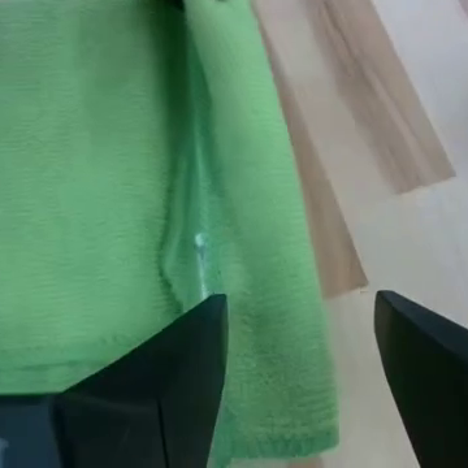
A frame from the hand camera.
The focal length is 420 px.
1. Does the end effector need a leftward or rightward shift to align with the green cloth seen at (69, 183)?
Left.
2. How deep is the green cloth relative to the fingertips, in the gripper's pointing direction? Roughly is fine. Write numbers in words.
Forty-four millimetres.
